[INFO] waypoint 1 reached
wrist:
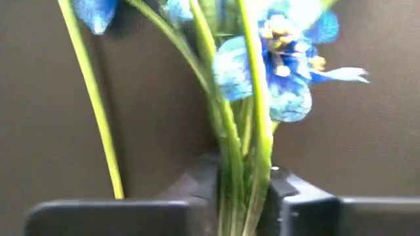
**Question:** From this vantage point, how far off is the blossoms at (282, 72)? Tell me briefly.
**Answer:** Approximately 0.075 meters.

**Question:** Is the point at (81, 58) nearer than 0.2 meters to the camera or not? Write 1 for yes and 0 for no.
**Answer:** 1

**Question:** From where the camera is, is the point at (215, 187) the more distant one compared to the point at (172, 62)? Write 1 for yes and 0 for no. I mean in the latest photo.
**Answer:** 0

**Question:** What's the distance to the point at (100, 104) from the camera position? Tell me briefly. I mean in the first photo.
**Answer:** Maybe 0.107 meters.

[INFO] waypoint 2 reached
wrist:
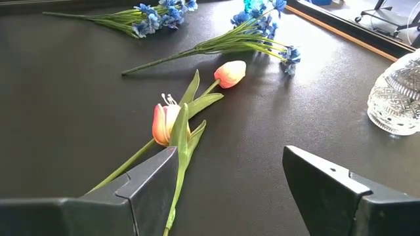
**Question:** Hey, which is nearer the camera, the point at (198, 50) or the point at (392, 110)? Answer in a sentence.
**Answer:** That would be the point at (392, 110).

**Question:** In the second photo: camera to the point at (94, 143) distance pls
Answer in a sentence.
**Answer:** Its depth is about 0.232 meters.

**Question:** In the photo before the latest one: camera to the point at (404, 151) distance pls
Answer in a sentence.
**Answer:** That's 0.116 meters.

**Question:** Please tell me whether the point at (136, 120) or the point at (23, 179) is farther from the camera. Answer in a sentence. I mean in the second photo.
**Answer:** The point at (136, 120) is further away.

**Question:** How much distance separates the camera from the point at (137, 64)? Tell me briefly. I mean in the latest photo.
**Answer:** About 0.349 meters.

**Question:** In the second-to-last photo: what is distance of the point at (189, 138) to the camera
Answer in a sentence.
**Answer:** It's about 0.113 meters away.

